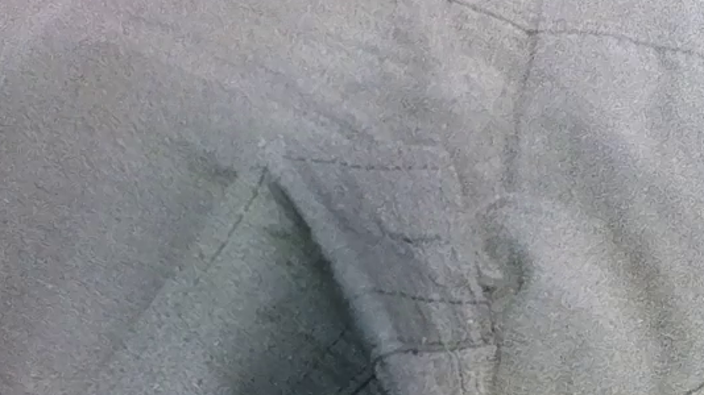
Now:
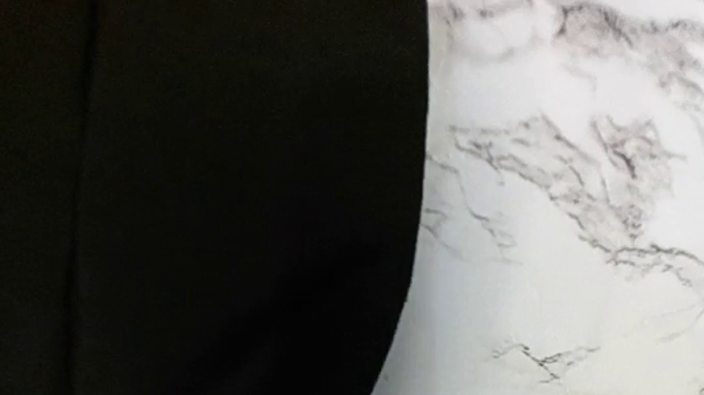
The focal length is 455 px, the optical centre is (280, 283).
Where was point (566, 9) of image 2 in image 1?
out of view
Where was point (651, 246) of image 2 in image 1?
out of view
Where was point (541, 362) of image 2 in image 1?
out of view
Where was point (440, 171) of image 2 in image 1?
out of view
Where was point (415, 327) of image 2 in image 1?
out of view
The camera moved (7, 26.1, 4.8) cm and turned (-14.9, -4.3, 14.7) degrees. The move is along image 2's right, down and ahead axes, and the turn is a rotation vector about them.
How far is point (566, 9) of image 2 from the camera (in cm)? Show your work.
Same point in image 1: out of view, so can't triangulate
Depth by eye ≈ 9.0 cm
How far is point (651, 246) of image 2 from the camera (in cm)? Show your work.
Same point in image 1: out of view, so can't triangulate
Depth by eye ≈ 9.9 cm
